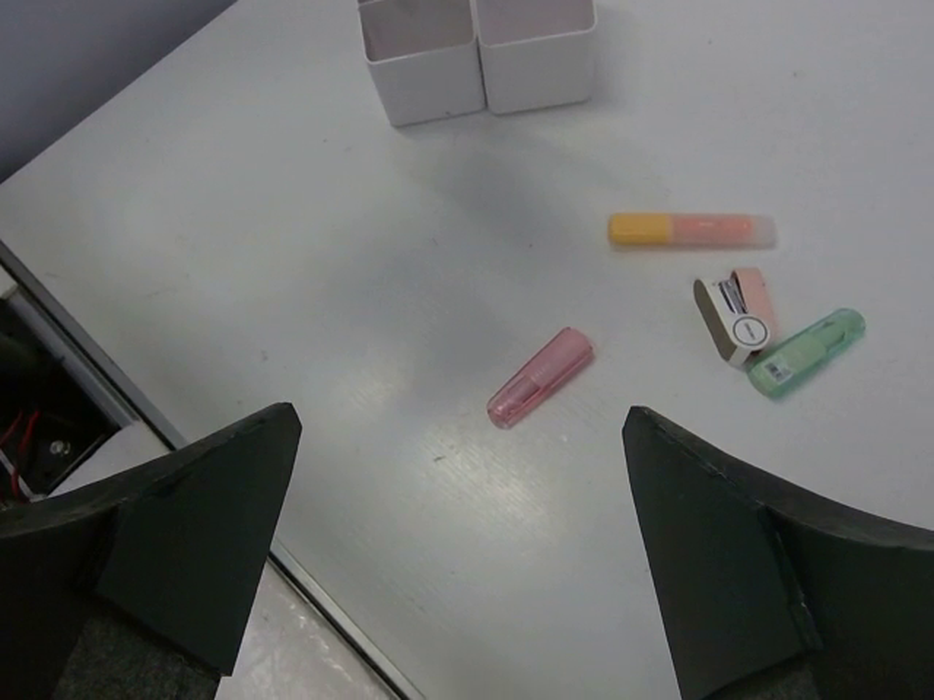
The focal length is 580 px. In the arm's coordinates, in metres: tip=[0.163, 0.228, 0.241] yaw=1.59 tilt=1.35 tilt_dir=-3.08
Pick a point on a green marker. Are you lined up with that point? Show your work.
Green marker: pixel (793, 363)
Spot straight below the gripper: (536, 545)
Gap right in the picture ≈ 0.168 m
Gap up in the picture ≈ 0.105 m
Picture right, in the arm's axes = (cos(yaw), sin(yaw)) = (cos(1.59), sin(1.59)) = (-0.019, 1.000)
Picture up, in the arm's axes = (-sin(yaw), cos(yaw)) = (-1.000, -0.019)
Move = gap right × picture right + gap up × picture up = 0.168 × (-0.019, 1.000) + 0.105 × (-1.000, -0.019) = (-0.108, 0.166) m
Goal = tip + move = (0.163, 0.228) + (-0.108, 0.166) = (0.055, 0.394) m
Distance to move = √((-0.108)² + 0.166²) = 0.198 m
Lined up (within 0.02 m)? 0.198 ≥ 0.02, so no
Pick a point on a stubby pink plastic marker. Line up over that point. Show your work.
Stubby pink plastic marker: pixel (565, 356)
Spot straight below the gripper: (536, 545)
Gap right in the picture ≈ 0.025 m
Gap up in the picture ≈ 0.120 m
Picture right, in the arm's axes = (cos(yaw), sin(yaw)) = (cos(1.59), sin(1.59)) = (-0.019, 1.000)
Picture up, in the arm's axes = (-sin(yaw), cos(yaw)) = (-1.000, -0.019)
Move = gap right × picture right + gap up × picture up = 0.025 × (-0.019, 1.000) + 0.120 × (-1.000, -0.019) = (-0.120, 0.023) m
Goal = tip + move = (0.163, 0.228) + (-0.120, 0.023) = (0.043, 0.251) m
Distance to move = √((-0.120)² + 0.023²) = 0.122 m
Lined up before the move (within 0.02 m)? 0.122 ≥ 0.02, so no
